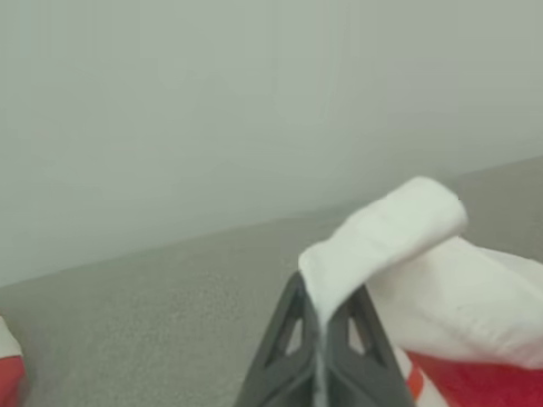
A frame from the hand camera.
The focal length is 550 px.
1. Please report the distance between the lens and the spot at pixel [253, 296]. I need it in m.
0.312 m.
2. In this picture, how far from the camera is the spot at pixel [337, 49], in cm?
49.0 cm.
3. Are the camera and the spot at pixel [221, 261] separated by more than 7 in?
Yes.
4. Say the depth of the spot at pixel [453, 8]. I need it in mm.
483 mm.
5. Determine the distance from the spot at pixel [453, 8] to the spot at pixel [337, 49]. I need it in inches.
4.4 in.
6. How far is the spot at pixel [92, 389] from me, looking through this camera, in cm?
27.5 cm.
